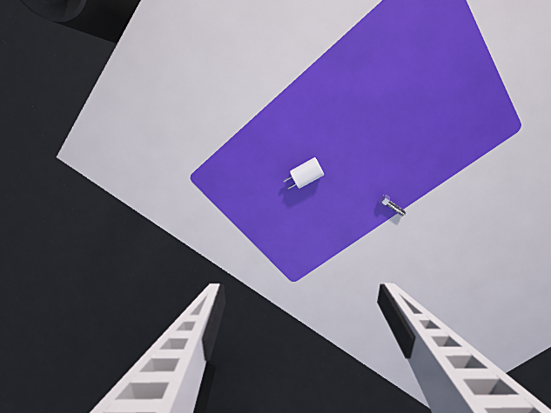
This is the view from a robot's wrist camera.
- Which one's nearer, the surface at x=525, y=387 or the plug seen at x=305, y=173?
- the plug seen at x=305, y=173
- Which one's nearer, the bolt seen at x=391, y=204 or the surface at x=371, y=349?
- the bolt seen at x=391, y=204
- Which one's nearer, the surface at x=47, y=331 or the surface at x=294, y=303?
- the surface at x=294, y=303
- Which one's nearer, the surface at x=325, y=182 or the surface at x=1, y=108?
- the surface at x=325, y=182
- Tell me the distance from the camera to the surface at x=11, y=173. No need to be exact.
- 46 in
- how far apart the surface at x=11, y=173 and the plug seen at x=305, y=173
No need to be exact.
- 54 in
